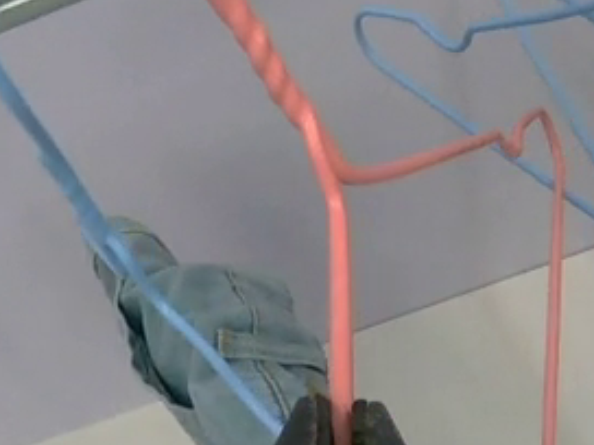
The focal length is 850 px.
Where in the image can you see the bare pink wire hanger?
(337, 275)

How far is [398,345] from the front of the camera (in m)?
0.724

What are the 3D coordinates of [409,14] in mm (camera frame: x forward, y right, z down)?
(534, 70, -128)

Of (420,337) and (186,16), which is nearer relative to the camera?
(186,16)

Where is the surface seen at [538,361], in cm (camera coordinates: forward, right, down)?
(67.0, 19.5, 11.2)

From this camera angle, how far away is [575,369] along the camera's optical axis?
654mm

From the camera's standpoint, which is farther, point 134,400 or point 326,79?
point 134,400

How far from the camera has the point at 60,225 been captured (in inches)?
23.86

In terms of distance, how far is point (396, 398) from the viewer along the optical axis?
69.2 centimetres

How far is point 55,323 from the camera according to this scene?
67.6 cm

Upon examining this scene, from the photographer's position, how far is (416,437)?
66.1 cm

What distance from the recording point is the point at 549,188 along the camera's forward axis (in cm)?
66.4

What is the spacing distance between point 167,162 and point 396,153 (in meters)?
0.160

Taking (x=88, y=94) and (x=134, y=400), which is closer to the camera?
(x=88, y=94)

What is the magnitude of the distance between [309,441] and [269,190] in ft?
1.663

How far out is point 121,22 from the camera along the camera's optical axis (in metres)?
0.508

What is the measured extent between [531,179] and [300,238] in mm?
185

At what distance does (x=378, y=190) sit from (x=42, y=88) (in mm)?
244
